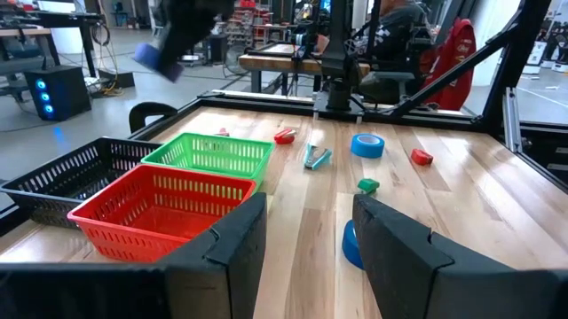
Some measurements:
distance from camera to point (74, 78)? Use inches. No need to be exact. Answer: 99 in
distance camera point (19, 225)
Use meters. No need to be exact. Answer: 0.34 m
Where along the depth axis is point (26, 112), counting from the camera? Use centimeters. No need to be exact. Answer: 258 cm
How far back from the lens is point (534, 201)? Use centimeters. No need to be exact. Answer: 43 cm
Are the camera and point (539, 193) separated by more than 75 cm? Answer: no
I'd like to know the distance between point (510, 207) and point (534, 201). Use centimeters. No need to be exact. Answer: 5 cm
